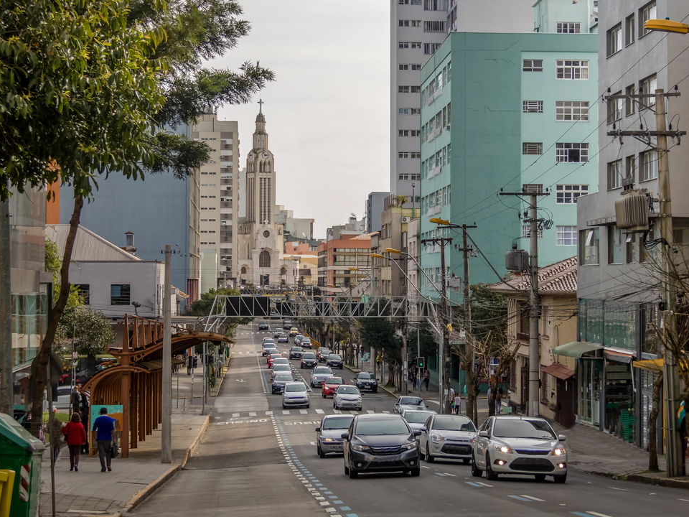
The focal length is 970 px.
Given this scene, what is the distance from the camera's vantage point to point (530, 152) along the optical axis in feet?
224

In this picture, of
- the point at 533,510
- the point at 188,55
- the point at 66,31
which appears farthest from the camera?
the point at 188,55

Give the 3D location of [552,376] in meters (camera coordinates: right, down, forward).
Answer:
(10.00, 5.66, 46.63)

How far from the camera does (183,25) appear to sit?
19.2 meters

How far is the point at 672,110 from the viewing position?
32666mm

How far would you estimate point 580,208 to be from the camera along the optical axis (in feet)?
135

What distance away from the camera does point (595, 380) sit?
132ft

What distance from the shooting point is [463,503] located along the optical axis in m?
16.1

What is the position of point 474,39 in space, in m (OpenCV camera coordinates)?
(9.05, -15.23, 67.53)

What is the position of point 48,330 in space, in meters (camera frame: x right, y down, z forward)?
(-5.13, 1.25, 16.81)

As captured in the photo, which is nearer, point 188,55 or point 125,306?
point 188,55

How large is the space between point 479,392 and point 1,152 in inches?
2251

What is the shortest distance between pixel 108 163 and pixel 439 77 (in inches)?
2511

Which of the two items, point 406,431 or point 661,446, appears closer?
point 406,431

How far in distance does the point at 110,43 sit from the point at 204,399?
4571 cm

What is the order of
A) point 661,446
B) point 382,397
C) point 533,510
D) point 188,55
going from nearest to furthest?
point 533,510 → point 188,55 → point 661,446 → point 382,397

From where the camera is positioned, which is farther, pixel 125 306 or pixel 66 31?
pixel 125 306

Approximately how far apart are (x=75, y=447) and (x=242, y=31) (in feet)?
33.6

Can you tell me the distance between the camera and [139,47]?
11944 millimetres

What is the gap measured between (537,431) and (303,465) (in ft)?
29.5

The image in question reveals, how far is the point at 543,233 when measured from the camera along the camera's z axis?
67.2 meters

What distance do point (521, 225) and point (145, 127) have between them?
59002 millimetres

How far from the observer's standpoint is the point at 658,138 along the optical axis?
22793mm
